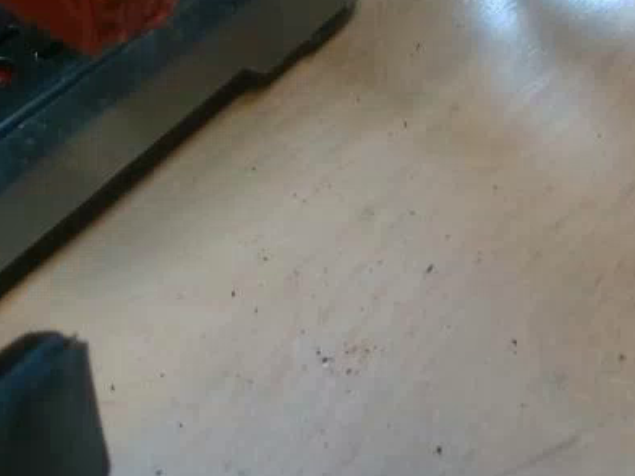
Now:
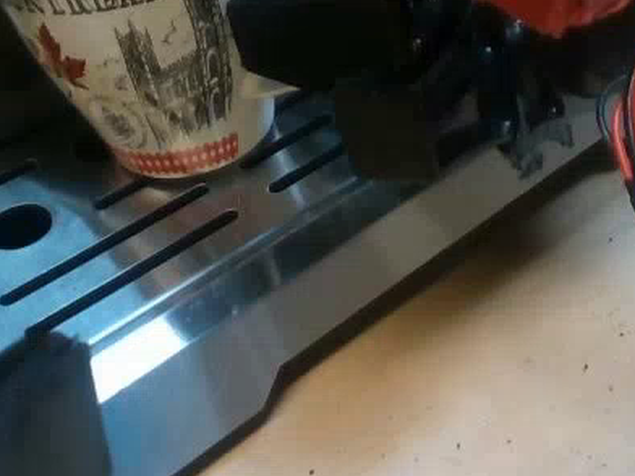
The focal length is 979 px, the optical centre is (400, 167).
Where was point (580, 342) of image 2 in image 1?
[228, 271]
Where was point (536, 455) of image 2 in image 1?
[189, 383]
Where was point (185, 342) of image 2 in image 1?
out of view
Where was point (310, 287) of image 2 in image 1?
out of view
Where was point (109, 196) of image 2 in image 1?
out of view
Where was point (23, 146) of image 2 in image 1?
out of view
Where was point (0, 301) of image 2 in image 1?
out of view
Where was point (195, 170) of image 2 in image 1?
out of view
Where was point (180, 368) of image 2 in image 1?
out of view
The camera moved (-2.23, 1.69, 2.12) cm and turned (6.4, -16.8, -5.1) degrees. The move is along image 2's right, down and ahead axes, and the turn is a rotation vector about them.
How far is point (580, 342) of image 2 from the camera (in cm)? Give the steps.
In image 1: (228, 271)
Lens distortion: small
With the camera's turn undone = (228, 271) rotated by (-6.4, 16.8, 5.1) degrees = (503, 379)
Disparity in x = 503 - 580 = -77 px
Pixels from centre = 503 - 400 = 103 px
Depth = (focal length · move right - pixels from centre · move ahead) / disparity = (979 · (-2.23) - 103 · 2.12) / (-77) = (-2183.17 - 218.36) / (-77) = -2401.53 / (-77) = 31.2 cm
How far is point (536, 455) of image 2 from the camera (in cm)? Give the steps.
In image 1: (189, 383)
Lens distortion: small
With the camera's turn undone = (189, 383) rotated by (-6.4, 16.8, 5.1) degrees = (454, 488)
Disparity in x = 454 - 536 = -82 px
Pixels from centre = 454 - 400 = 54 px
Depth = (focal length · move right - pixels from centre · move ahead) / disparity = (979 · (-2.23) - 54 · 2.12) / (-82) = (-2183.17 - 114.48) / (-82) = -2297.65 / (-82) = 28.0 cm
